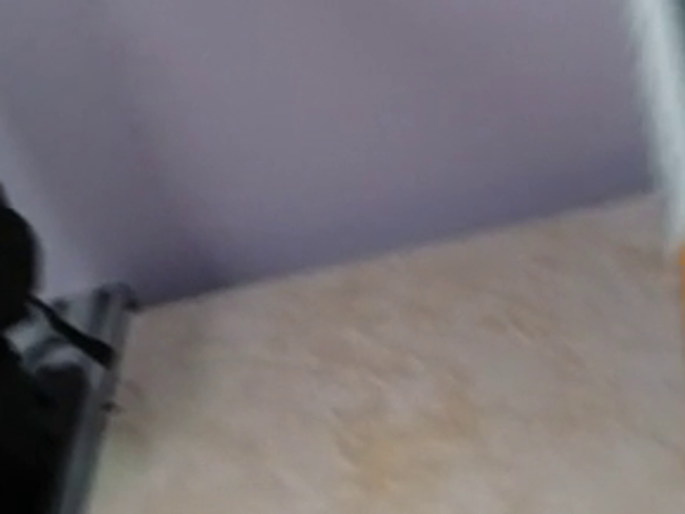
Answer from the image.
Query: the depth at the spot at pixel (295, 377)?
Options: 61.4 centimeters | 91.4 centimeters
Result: 61.4 centimeters
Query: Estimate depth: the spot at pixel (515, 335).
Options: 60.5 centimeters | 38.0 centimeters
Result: 60.5 centimeters
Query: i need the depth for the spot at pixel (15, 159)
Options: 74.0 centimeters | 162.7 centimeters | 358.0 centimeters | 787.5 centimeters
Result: 74.0 centimeters
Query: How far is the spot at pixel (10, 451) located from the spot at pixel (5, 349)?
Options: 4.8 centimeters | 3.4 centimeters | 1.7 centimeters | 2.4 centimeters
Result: 4.8 centimeters
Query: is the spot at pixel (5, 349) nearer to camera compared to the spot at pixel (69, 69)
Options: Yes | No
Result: Yes
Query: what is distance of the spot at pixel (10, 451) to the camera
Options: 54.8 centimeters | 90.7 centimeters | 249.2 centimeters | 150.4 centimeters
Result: 54.8 centimeters
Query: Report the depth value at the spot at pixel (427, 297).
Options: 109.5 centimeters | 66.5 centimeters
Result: 66.5 centimeters
